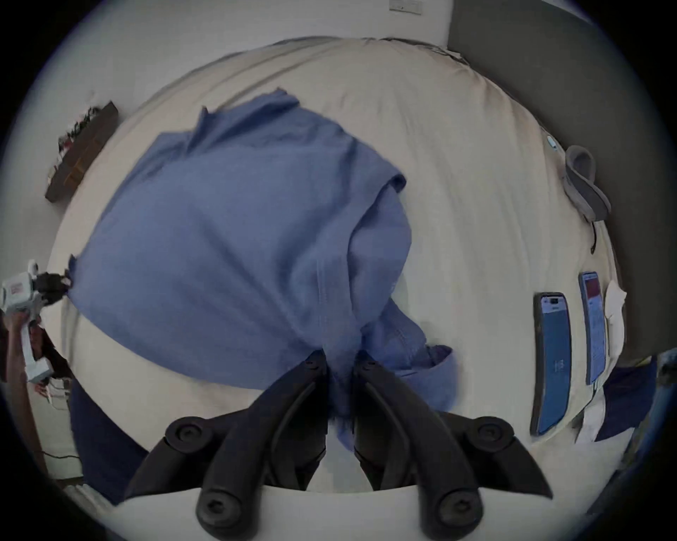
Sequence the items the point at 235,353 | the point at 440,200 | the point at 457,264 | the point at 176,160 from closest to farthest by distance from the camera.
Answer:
the point at 235,353 < the point at 457,264 < the point at 440,200 < the point at 176,160

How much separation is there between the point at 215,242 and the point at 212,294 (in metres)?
0.043

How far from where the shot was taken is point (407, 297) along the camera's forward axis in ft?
0.451

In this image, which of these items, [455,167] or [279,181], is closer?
[279,181]

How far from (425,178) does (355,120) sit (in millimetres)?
123

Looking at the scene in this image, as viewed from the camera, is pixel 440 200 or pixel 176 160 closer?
pixel 440 200

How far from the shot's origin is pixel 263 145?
7.20 inches

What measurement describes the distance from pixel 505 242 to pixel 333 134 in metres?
0.209

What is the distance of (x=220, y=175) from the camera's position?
16.8cm

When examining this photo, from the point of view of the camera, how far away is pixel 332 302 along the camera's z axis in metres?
0.114

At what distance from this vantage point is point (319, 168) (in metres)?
0.155

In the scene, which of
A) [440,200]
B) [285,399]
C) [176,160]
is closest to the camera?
[285,399]

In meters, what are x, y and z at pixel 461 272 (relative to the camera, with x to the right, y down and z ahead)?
(0.100, 0.001, 0.143)

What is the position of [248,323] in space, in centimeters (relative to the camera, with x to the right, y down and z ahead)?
(-6.3, 3.7, 12.9)

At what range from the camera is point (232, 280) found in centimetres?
13.5

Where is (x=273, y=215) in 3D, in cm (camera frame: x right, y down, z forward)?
(-5.0, -4.3, 14.4)

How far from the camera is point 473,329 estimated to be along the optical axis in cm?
12.8

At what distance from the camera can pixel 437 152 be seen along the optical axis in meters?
0.188

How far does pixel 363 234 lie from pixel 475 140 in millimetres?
253

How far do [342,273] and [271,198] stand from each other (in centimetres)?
8.8

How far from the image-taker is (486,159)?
189 mm

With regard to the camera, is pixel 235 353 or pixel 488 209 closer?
pixel 235 353

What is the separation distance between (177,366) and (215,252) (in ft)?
0.337
